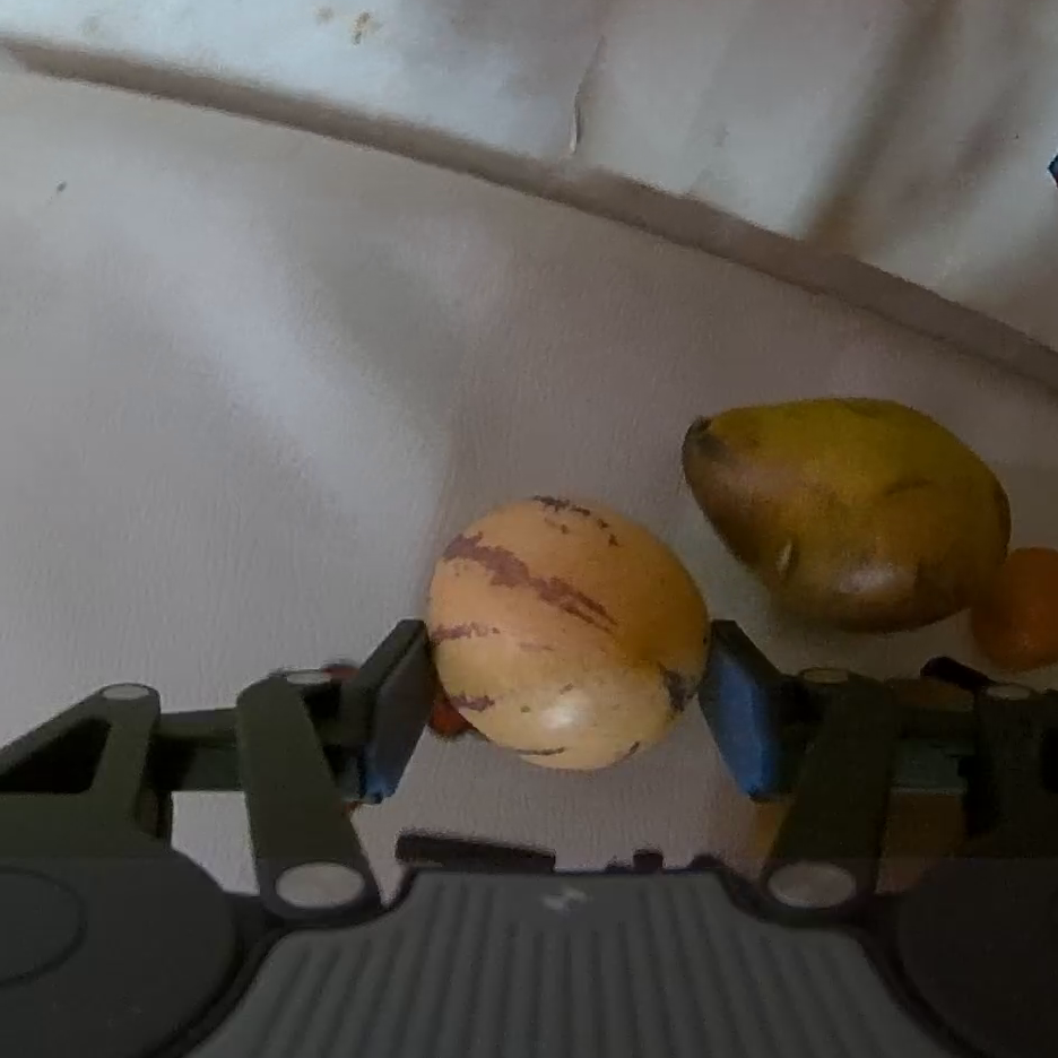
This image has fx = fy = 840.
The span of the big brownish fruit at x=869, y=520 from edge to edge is 5 centimeters.
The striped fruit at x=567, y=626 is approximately 5 centimeters in width.
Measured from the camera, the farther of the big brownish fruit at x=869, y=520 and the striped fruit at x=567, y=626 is the big brownish fruit.
